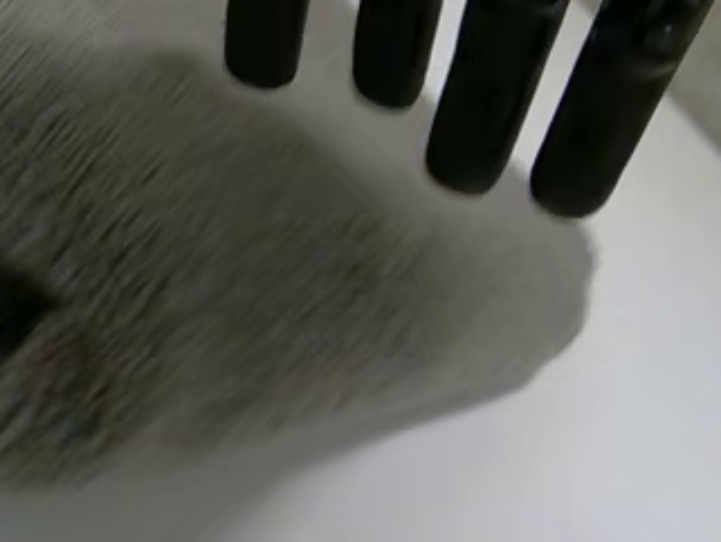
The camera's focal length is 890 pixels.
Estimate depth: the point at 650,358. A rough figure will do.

38 centimeters

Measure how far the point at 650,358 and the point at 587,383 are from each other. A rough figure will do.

5 centimeters

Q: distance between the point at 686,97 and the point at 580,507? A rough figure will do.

41 centimeters

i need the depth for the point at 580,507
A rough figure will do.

30 centimeters

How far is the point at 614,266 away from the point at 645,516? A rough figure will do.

13 centimeters

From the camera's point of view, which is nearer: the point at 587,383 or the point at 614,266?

the point at 587,383

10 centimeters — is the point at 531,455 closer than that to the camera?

no

